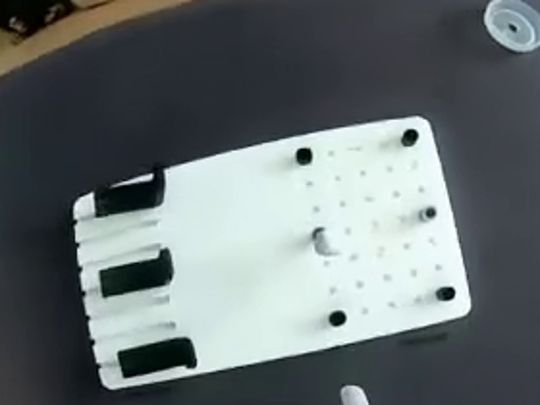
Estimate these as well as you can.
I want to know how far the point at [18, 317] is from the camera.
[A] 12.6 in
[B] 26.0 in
A
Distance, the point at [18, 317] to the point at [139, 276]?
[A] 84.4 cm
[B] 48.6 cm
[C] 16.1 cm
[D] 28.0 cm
C
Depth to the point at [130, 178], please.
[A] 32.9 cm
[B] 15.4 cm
A
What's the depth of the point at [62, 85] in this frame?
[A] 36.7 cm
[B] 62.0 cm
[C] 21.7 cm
A
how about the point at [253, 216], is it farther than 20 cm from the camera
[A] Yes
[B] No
A
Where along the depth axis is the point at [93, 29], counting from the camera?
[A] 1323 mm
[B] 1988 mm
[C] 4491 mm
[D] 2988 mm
A
